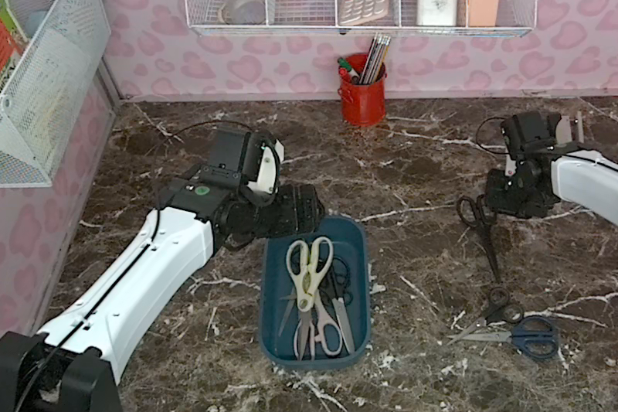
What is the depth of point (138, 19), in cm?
112.4
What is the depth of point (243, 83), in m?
1.251
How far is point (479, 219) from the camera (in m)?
1.036
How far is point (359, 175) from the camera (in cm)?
110.6
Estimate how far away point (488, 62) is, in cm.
121.5
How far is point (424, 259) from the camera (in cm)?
98.9
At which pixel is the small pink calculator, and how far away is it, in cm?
(364, 4), 96.1 cm
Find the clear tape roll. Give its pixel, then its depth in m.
(239, 11), 0.945 m
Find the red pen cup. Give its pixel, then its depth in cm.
(361, 105), 117.4 cm
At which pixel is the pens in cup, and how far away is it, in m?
(377, 56), 1.139 m
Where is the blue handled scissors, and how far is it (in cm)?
(500, 321), 91.6 cm
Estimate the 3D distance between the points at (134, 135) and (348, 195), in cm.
46.7
